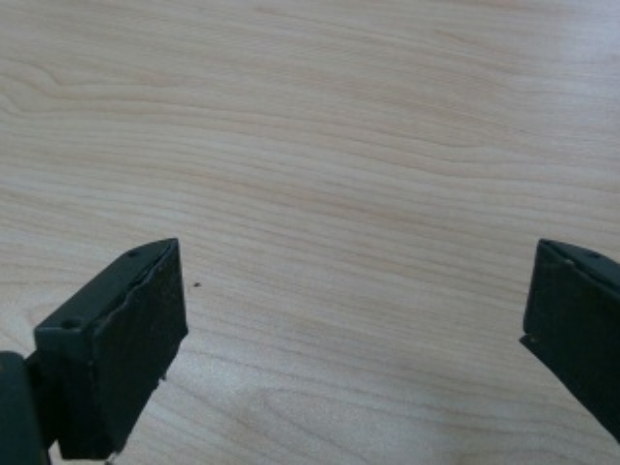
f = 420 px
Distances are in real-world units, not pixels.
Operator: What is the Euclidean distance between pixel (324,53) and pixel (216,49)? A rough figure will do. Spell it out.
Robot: six centimetres
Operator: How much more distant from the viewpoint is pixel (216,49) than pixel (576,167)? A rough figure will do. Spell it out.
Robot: seven centimetres
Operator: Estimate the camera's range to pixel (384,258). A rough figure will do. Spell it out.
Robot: fifteen centimetres
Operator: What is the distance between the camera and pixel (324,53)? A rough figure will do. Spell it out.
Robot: twenty-three centimetres
